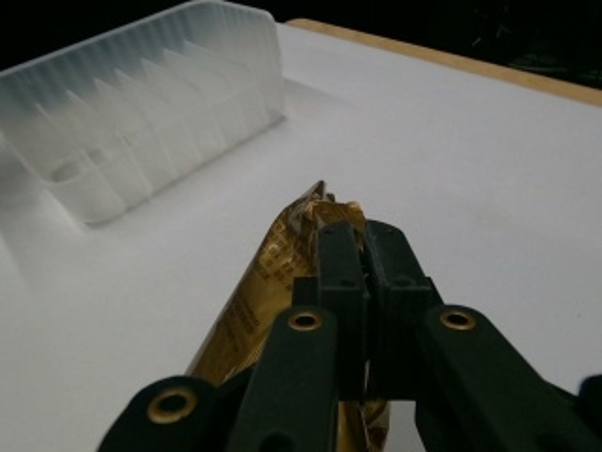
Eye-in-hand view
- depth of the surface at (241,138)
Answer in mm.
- about 383 mm
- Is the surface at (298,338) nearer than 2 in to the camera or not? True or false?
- false
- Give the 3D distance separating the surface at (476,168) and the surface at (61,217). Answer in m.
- about 0.35 m
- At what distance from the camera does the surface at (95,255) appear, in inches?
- about 12 in
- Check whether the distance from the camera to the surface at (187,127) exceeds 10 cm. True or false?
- true
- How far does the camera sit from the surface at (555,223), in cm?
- about 26 cm
